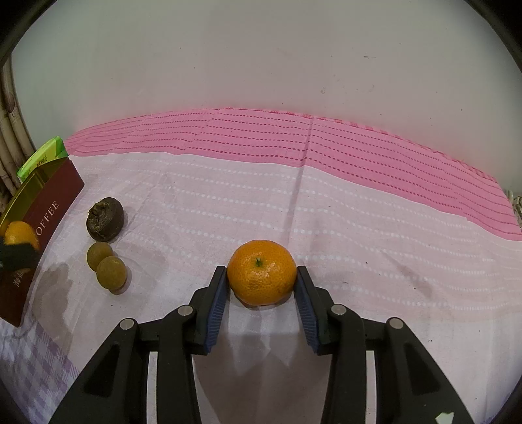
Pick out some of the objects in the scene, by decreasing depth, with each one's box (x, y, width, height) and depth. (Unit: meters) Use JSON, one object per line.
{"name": "green round fruit", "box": [86, 242, 27, 30], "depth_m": 0.116}
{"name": "green round fruit", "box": [96, 256, 31, 35], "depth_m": 0.108}

